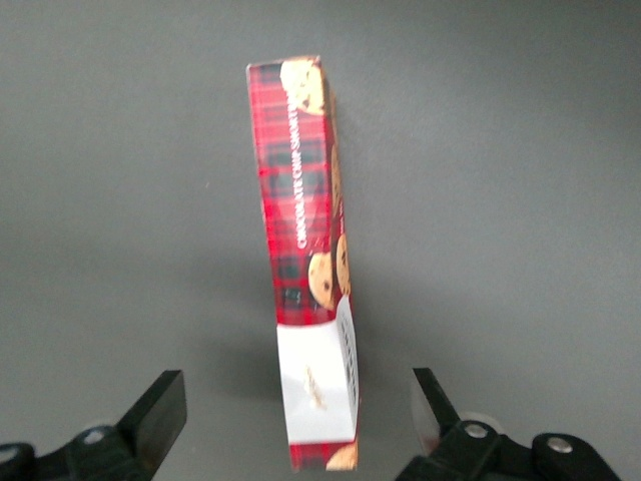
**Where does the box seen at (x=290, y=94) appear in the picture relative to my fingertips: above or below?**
above

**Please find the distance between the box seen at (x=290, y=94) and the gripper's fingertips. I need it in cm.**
14 centimetres

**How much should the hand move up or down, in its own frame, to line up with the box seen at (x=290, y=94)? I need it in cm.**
up by 12 centimetres

